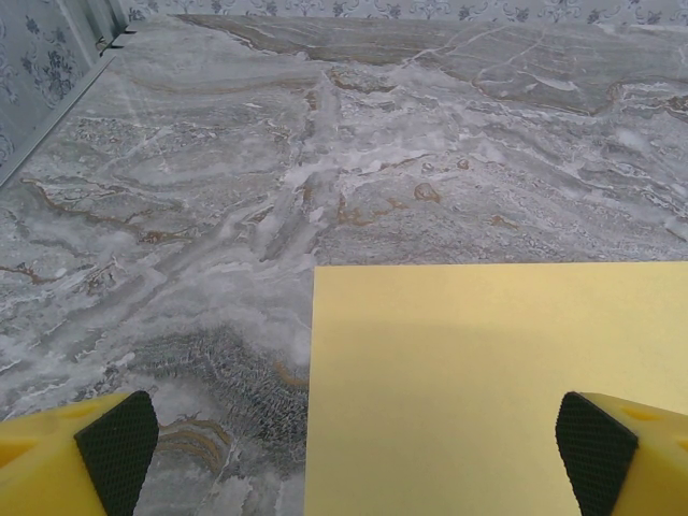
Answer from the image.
How far off is point x=312, y=213 from whoever took this picture, in cm? Say it as you would aloud.
Twenty-two centimetres
camera to point x=447, y=177 distance pls
Give it in cm. Say it as you would aloud.
Twenty-four centimetres
What's the camera depth reading for point x=198, y=57, in cm? Say it as you would aloud.
Thirty-three centimetres
Range to point x=192, y=307, in cm? Say it as you would aloud.
Nineteen centimetres
